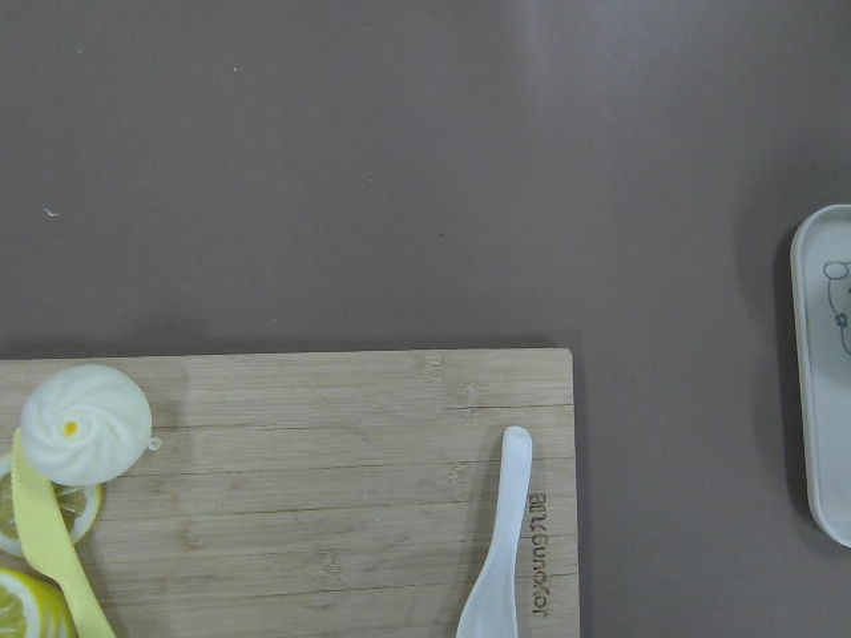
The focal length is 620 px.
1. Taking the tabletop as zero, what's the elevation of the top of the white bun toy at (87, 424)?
Measured up from the tabletop, the highest point of the white bun toy at (87, 424) is at 5.6 centimetres.
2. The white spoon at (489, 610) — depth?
The camera depth at the white spoon at (489, 610) is 33.9 centimetres.
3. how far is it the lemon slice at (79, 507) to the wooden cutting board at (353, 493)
From the lemon slice at (79, 507) to the wooden cutting board at (353, 493) it is 14.1 centimetres.
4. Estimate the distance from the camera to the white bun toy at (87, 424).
The z-distance from the camera to the white bun toy at (87, 424) is 29.0 centimetres.
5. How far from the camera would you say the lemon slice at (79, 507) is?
The lemon slice at (79, 507) has a depth from the camera of 31.8 centimetres.
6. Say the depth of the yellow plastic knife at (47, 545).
Along the camera's viewing axis, the yellow plastic knife at (47, 545) is 31.0 centimetres out.
